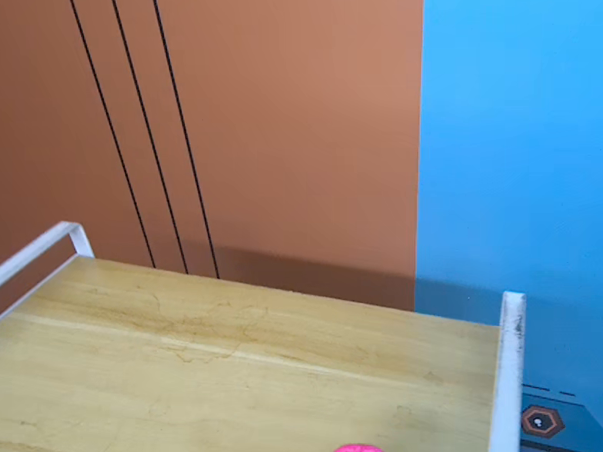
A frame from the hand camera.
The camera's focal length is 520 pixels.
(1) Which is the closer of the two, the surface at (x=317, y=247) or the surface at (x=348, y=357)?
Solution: surface at (x=348, y=357)
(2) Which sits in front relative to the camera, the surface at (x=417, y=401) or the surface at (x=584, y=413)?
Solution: surface at (x=417, y=401)
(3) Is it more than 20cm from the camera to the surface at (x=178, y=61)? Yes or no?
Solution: Yes.
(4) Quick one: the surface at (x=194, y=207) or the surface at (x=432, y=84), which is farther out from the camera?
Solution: surface at (x=194, y=207)
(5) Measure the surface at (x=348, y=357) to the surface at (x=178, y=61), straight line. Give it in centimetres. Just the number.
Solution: 27.1
